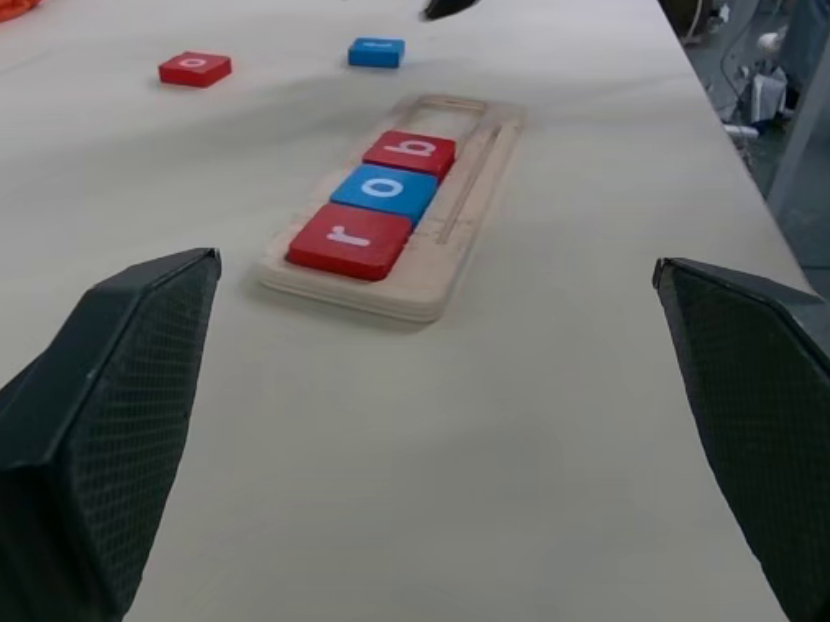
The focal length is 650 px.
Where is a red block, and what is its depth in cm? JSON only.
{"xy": [350, 240], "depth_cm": 20.9}
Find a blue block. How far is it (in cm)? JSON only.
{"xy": [394, 191], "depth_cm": 23.7}
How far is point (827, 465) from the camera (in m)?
0.06
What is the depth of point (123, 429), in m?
0.07
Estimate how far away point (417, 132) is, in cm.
30.8
